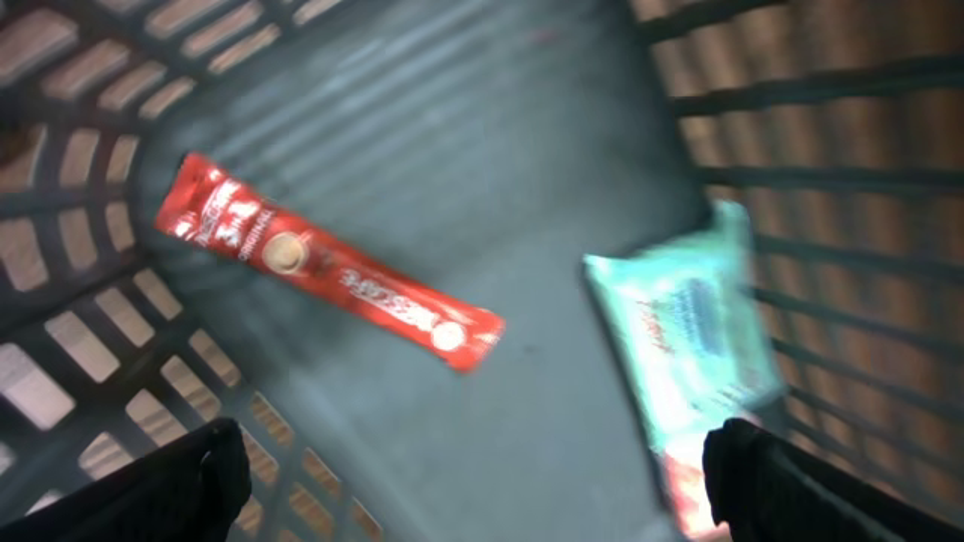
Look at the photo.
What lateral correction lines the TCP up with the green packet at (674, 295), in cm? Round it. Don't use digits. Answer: Nine centimetres right.
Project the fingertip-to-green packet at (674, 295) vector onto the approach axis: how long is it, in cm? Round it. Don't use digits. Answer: Fourteen centimetres.
